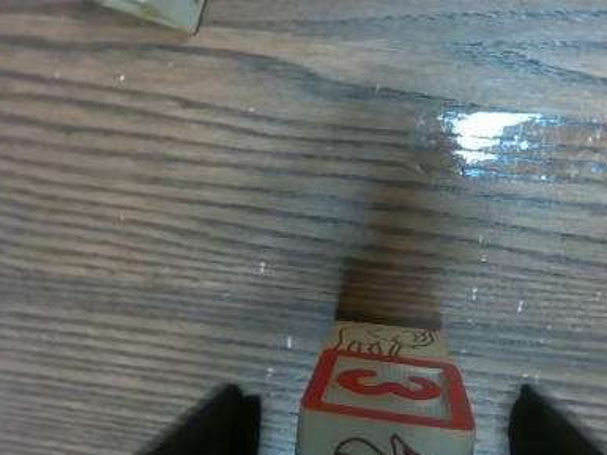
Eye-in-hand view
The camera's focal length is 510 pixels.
Question: whats closer to the camera pixel (68, 44) or pixel (377, 399)
Answer: pixel (377, 399)

